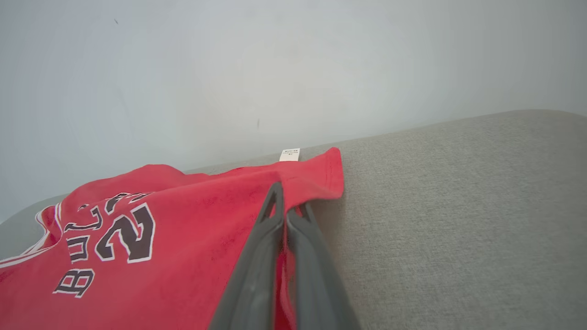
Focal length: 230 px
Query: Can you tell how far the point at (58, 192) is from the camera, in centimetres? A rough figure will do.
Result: 63 centimetres
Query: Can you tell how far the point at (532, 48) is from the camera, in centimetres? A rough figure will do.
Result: 36 centimetres
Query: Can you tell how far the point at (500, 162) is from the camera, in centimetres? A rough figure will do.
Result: 21 centimetres
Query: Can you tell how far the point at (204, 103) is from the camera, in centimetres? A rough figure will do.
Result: 46 centimetres
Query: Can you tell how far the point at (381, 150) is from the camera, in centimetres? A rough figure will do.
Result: 28 centimetres
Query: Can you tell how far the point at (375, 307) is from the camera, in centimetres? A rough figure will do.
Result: 14 centimetres
